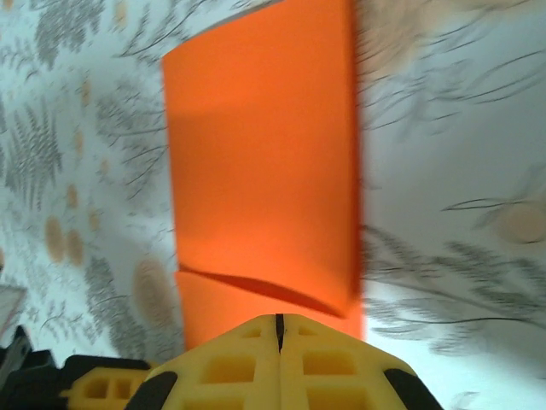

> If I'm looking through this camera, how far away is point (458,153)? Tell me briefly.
Estimated at 9.2 cm.
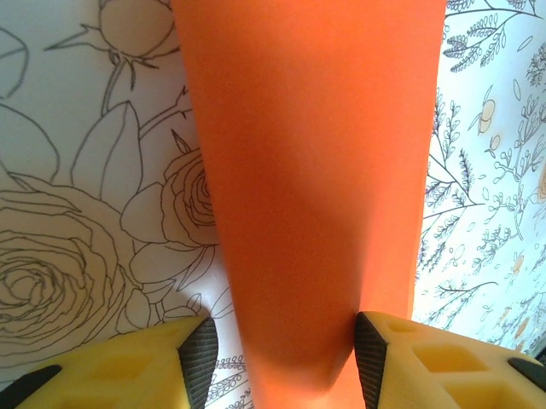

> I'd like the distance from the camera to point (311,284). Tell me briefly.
About 9.2 cm.
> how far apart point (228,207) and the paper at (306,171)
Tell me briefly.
That's roughly 2.1 cm.
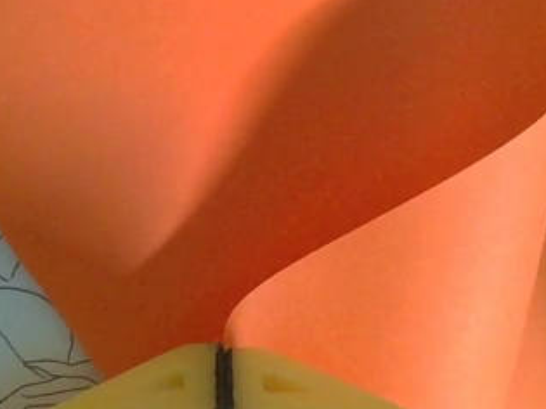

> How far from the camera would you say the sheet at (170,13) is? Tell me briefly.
It's about 9.9 cm away.
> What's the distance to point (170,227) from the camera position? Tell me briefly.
Roughly 10.3 cm.
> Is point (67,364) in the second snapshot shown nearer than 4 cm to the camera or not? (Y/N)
N
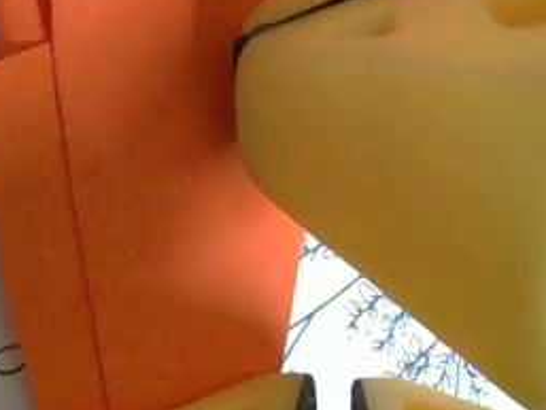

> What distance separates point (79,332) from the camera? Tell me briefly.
7.9 cm or so.
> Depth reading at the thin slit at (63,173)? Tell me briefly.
It's roughly 7.3 cm from the lens.
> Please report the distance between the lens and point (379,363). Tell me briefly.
Approximately 11.8 cm.
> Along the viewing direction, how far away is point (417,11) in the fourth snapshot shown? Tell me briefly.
Estimated at 6.6 cm.
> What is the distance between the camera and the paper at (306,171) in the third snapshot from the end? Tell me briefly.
I'd estimate 8.0 cm.
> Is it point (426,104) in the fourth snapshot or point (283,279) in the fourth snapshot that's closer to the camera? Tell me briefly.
Point (426,104) in the fourth snapshot is closer to the camera.
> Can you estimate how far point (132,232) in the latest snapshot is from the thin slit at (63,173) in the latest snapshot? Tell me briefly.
Approximately 0.9 cm.
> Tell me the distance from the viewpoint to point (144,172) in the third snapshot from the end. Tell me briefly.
That's 6.9 cm.
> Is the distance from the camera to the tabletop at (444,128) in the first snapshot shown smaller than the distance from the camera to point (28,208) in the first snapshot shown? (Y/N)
Y
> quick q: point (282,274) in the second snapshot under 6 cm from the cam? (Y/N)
N
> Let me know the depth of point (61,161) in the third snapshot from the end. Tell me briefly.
I'd say 6.0 cm.
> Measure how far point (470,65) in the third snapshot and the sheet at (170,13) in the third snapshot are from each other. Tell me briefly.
It's about 5.6 cm.
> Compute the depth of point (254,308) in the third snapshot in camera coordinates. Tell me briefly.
About 10.2 cm.
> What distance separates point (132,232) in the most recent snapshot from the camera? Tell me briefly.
About 7.8 cm.
